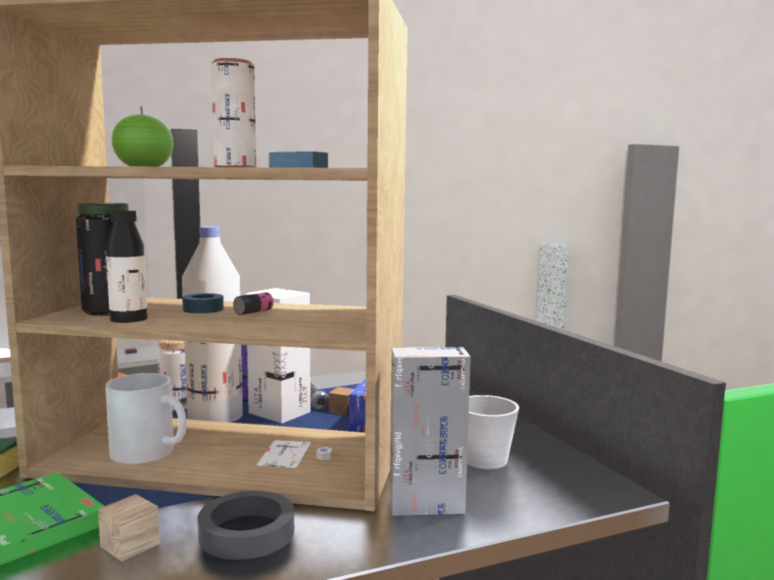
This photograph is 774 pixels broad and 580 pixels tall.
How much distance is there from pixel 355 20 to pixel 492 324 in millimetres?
644

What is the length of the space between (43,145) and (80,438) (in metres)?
0.41

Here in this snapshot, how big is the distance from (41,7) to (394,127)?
432mm

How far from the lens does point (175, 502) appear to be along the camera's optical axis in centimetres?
76.9

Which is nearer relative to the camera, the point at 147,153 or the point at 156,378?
the point at 147,153

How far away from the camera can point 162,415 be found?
2.825 feet

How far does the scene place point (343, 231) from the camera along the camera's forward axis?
418.7 centimetres

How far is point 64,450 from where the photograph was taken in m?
0.89

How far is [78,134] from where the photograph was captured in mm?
902

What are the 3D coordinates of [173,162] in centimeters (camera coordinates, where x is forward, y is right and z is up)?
(328.6, -109.0, 65.3)

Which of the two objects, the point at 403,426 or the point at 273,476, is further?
the point at 273,476

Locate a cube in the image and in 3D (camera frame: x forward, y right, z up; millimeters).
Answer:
(339,401), at (1071, -79, -186)

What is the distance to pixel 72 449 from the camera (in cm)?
89.2

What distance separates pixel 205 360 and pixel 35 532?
37.2cm

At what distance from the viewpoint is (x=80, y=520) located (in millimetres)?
698

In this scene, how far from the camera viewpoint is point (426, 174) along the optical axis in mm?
3999

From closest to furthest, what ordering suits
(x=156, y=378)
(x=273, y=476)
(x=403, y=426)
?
(x=403, y=426) → (x=273, y=476) → (x=156, y=378)

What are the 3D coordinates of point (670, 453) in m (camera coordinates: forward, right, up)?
(0.843, 0.372, -0.215)
